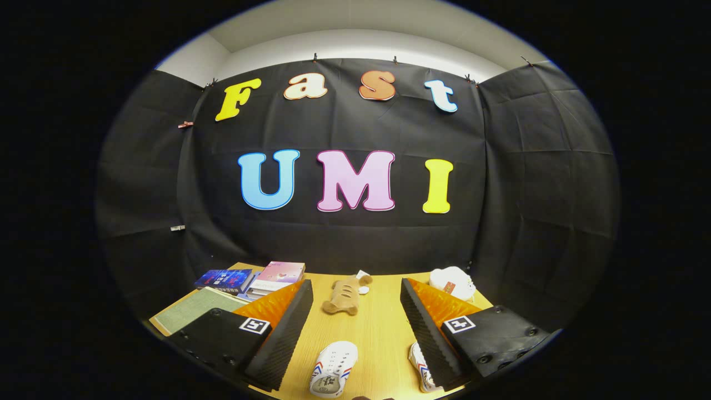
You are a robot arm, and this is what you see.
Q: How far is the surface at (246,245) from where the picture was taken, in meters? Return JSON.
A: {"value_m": 0.841}
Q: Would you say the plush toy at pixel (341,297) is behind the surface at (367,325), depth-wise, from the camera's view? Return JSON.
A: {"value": true}
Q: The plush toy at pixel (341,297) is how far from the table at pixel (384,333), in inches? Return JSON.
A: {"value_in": 7.6}
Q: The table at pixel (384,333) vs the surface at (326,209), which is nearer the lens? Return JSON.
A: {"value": "table at pixel (384,333)"}
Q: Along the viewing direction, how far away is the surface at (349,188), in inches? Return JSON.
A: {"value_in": 32.4}
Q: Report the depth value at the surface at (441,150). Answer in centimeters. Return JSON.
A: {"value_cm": 84.3}
